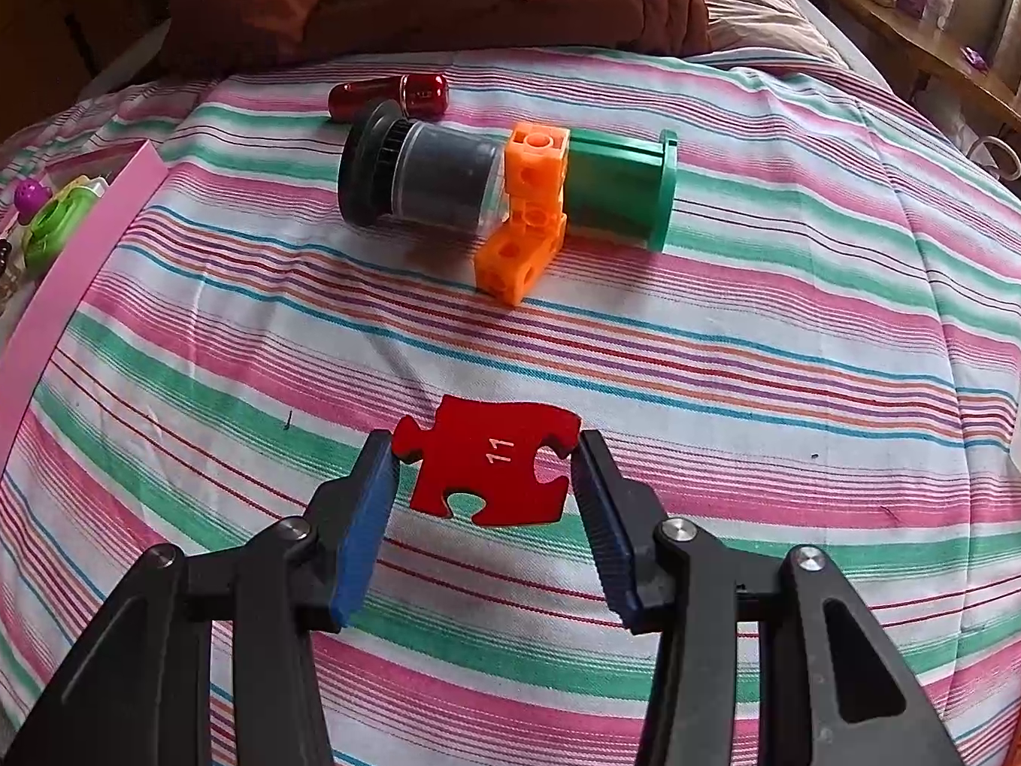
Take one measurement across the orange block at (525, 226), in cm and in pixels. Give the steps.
Physical size ≈ 6.9 cm
Edges: (504, 303), (553, 126)
Apparent size = √((553 − 504)² + (303 − 126)²) = 184 px
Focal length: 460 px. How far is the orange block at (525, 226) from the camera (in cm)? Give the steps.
Depth = focal length × physical size ÷ apparent size = 460 × 6.9 ÷ 184 = 17.2 cm
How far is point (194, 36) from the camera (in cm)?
29.3
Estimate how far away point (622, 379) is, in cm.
16.1
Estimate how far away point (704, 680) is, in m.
0.04
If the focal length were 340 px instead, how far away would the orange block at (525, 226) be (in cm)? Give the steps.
Depth = focal length × physical size ÷ apparent size = 340 × 6.9 ÷ 184 = 12.8 cm
